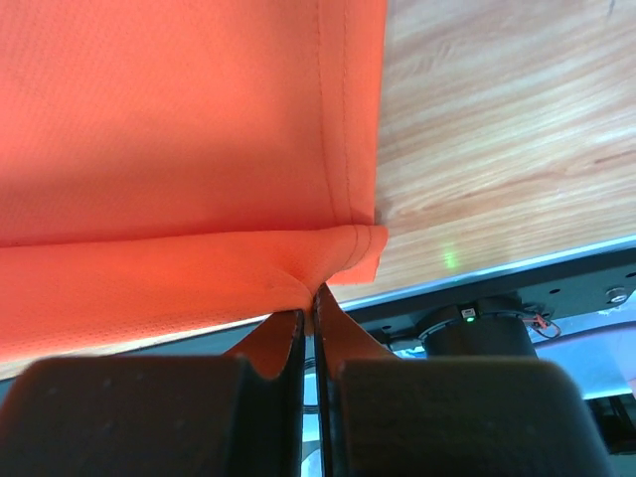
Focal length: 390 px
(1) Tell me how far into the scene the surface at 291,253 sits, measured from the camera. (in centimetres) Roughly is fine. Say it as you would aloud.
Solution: fifteen centimetres
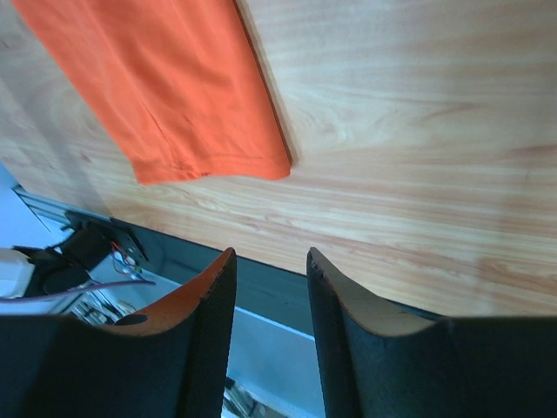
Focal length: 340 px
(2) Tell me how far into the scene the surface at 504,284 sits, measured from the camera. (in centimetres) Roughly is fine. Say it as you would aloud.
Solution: twenty-three centimetres
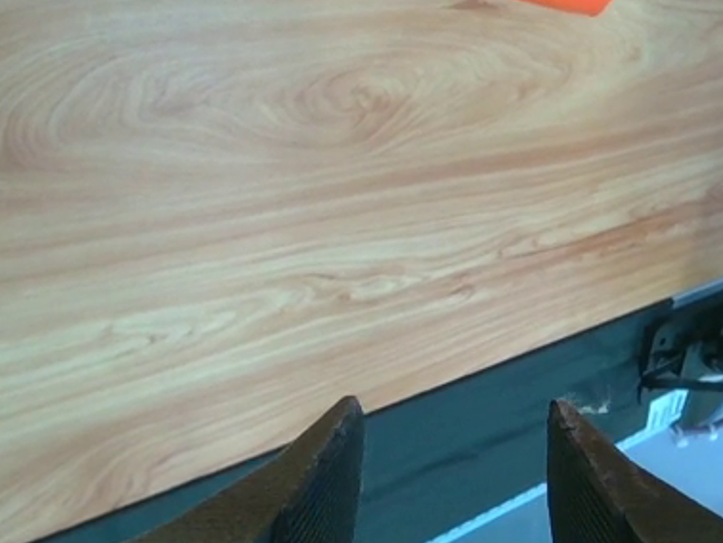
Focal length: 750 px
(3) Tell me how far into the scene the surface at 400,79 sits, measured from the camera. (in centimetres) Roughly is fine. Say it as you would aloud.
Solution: thirty-two centimetres
